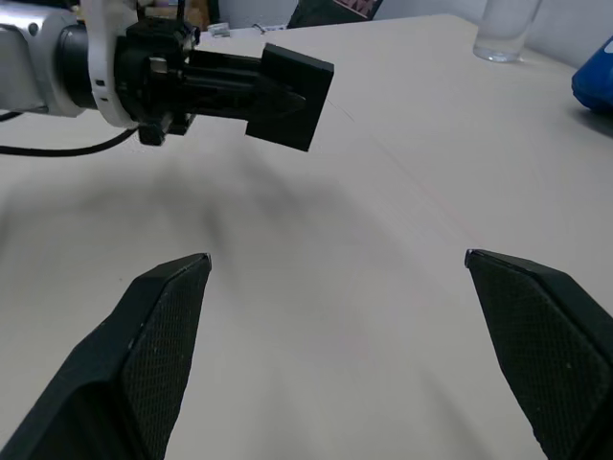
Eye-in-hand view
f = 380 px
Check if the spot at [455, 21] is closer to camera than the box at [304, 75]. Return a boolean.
false
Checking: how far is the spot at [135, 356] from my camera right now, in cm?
6.1 cm
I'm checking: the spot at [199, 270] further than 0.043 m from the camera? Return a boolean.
true
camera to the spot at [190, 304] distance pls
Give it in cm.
8.6 cm
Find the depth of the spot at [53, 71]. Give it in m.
0.216 m
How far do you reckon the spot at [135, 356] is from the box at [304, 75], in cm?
19.9 cm
